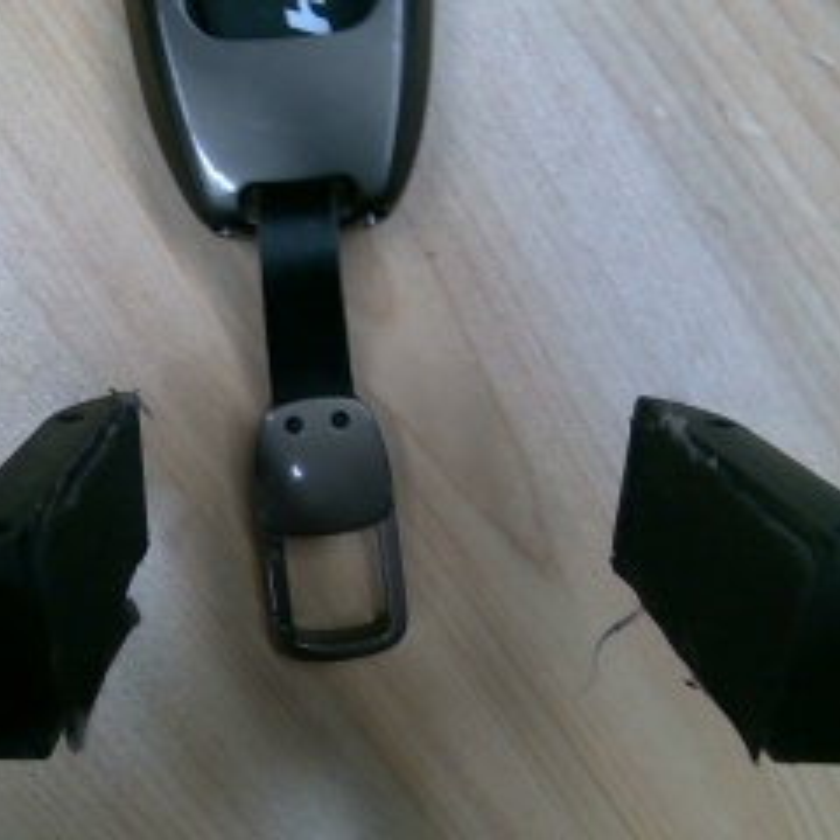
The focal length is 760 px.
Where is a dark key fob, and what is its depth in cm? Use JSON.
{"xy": [281, 78], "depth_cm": 9.9}
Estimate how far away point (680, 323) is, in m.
0.126
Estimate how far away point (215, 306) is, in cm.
12.2
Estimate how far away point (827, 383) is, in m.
0.129
